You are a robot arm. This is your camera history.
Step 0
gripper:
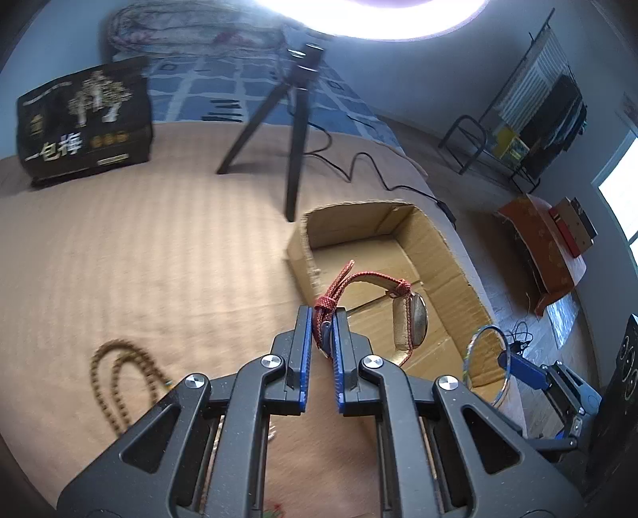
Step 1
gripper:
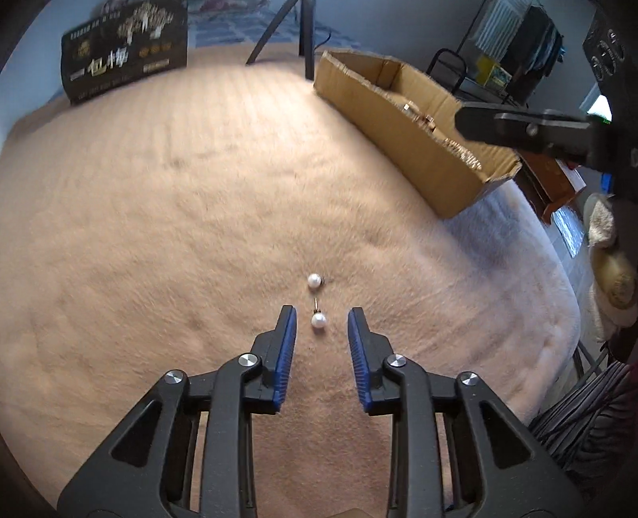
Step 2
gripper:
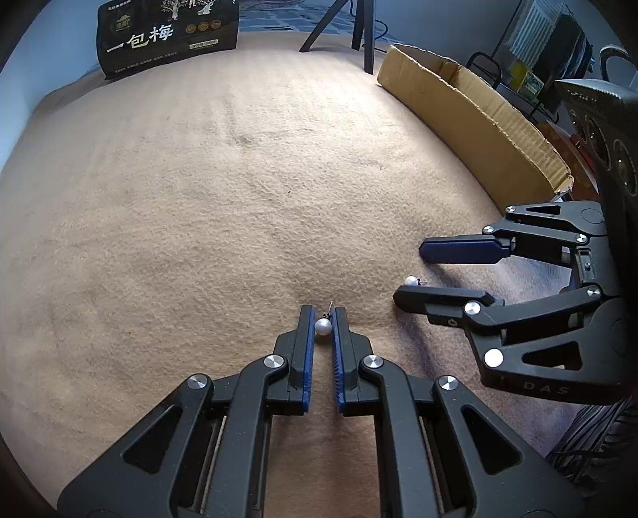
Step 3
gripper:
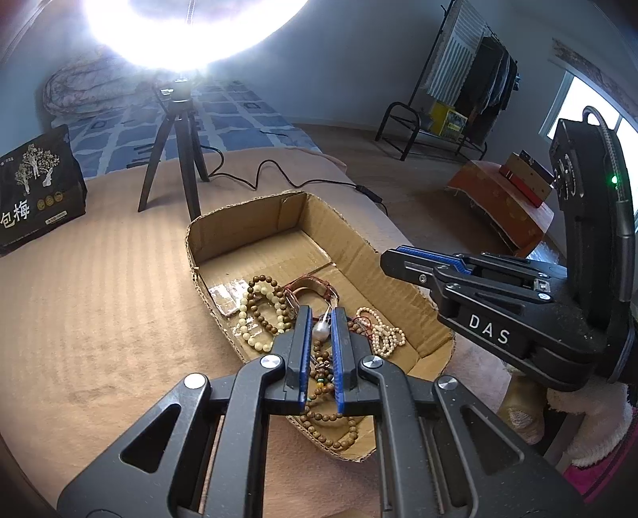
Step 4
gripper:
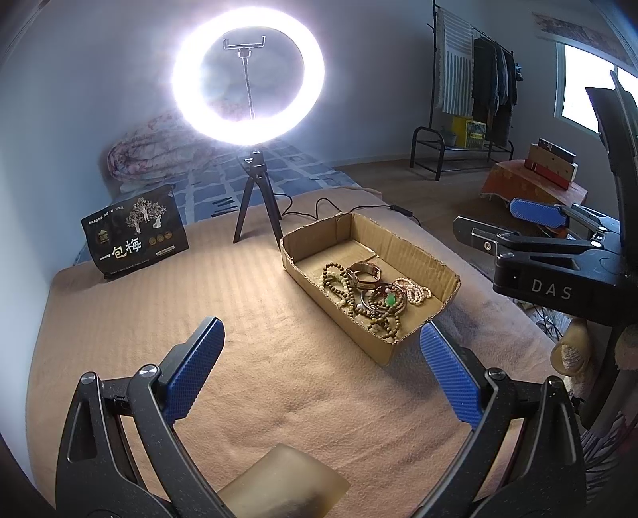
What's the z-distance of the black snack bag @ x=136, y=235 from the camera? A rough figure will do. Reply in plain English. The distance from the camera to the black snack bag @ x=136, y=235 comes out to 42 cm.
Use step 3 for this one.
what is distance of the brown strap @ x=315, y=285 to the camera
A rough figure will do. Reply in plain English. The picture puts the brown strap @ x=315, y=285 at a depth of 27 cm.
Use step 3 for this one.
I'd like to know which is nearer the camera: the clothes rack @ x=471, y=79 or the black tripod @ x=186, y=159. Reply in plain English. Of the clothes rack @ x=471, y=79 and the black tripod @ x=186, y=159, the camera is closer to the black tripod.
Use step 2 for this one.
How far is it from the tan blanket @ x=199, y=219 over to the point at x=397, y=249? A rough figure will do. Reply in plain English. The real-world distance between the tan blanket @ x=199, y=219 and the point at x=397, y=249 is approximately 12 cm.
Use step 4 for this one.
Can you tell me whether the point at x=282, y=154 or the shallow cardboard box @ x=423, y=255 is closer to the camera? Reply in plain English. Of the point at x=282, y=154 and the shallow cardboard box @ x=423, y=255, nearest the camera position is the shallow cardboard box @ x=423, y=255.
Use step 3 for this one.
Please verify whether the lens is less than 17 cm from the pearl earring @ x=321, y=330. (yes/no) no
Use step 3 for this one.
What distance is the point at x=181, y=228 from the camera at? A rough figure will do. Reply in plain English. The point at x=181, y=228 appears at a camera distance of 30 cm.
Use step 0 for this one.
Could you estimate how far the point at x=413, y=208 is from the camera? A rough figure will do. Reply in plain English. From the lens, the point at x=413, y=208 is about 29 cm away.
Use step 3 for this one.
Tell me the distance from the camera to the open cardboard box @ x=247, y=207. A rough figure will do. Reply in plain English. Looking through the camera, the open cardboard box @ x=247, y=207 is about 27 cm away.
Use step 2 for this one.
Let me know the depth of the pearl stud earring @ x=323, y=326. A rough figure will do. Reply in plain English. The picture puts the pearl stud earring @ x=323, y=326 at a depth of 12 cm.
